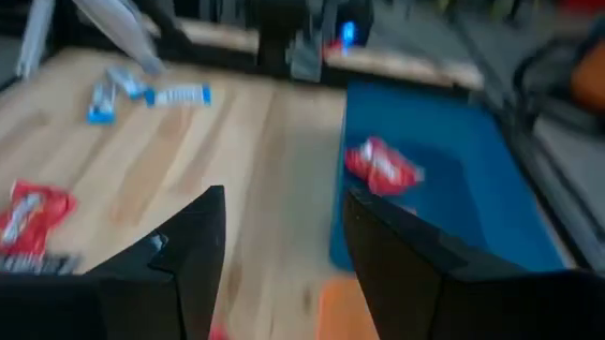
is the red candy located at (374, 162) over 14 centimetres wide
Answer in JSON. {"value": false}
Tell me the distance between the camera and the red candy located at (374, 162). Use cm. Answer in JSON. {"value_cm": 42.3}
